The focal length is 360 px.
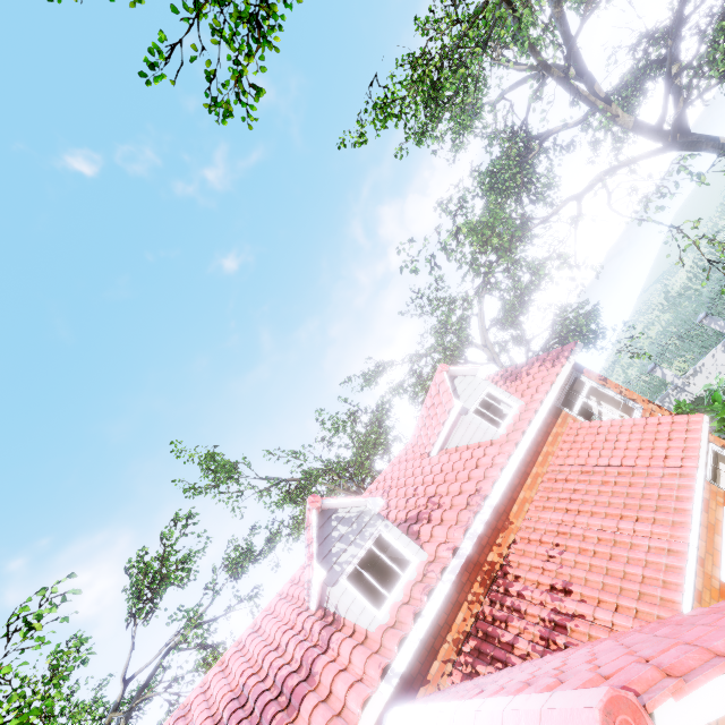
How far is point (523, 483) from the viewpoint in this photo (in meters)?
9.72

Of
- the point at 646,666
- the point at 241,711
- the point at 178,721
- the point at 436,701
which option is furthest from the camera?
the point at 178,721

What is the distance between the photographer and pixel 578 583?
23.0 feet

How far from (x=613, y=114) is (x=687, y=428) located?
36.7 ft

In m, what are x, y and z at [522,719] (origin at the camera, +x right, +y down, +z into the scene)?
(1.02, 2.27, 2.30)

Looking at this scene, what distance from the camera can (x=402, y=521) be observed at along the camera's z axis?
10.2m

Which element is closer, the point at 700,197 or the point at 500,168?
the point at 500,168

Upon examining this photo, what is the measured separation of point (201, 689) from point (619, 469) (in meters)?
12.1

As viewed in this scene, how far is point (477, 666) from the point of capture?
6.61 m

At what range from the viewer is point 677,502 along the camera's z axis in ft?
23.8

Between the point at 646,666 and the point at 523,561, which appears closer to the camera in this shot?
the point at 646,666

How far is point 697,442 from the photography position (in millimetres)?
8258

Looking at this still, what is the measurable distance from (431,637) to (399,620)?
2.54ft

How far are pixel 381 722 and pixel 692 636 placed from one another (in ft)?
19.0

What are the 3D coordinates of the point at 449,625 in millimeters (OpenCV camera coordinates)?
(1742, 5293, 7285)

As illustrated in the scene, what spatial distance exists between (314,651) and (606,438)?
9.00 meters

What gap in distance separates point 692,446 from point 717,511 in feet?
4.70

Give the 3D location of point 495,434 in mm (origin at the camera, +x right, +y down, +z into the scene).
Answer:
(3933, 2125, 10711)

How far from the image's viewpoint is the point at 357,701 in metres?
5.90

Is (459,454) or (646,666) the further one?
(459,454)

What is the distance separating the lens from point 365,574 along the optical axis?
776 centimetres

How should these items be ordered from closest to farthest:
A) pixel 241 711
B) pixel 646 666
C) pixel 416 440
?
1. pixel 646 666
2. pixel 241 711
3. pixel 416 440

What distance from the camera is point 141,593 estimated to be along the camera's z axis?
14000 mm
